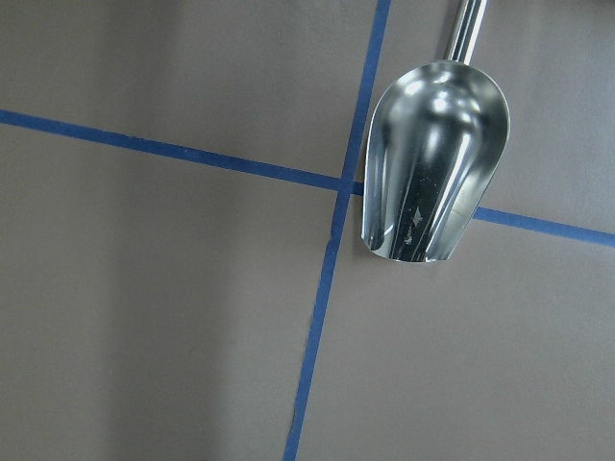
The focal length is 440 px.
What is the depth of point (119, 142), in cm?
33.7
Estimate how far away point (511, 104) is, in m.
0.350
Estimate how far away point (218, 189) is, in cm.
34.3
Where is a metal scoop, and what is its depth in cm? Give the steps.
Location: (438, 132)
Edges: (376, 106), (500, 153)
Span in pixels = √((500 − 376)² + (153 − 106)²) = 133 px
True span ≈ 9.3 cm
Distance from the camera = focal length × true span ÷ span in pixels = 440 × 9.3 ÷ 133 = 30.8 cm
